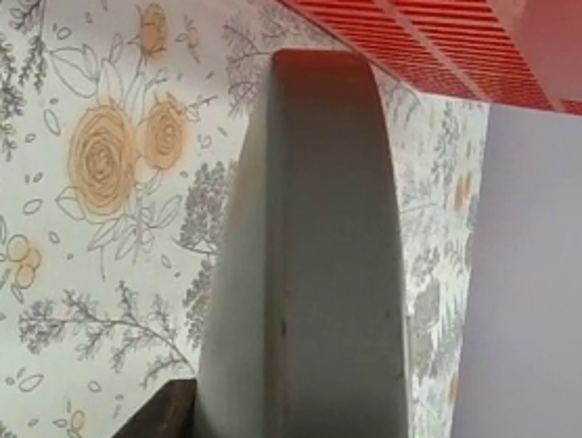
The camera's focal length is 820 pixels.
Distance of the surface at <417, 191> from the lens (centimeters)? about 69.9 centimeters
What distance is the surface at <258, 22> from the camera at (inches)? about 15.5 inches
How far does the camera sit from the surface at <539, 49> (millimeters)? about 388 millimeters
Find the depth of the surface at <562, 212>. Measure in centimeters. about 96.4 centimeters
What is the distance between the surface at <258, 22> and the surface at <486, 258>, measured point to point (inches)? about 26.2 inches
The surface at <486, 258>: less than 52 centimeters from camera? no
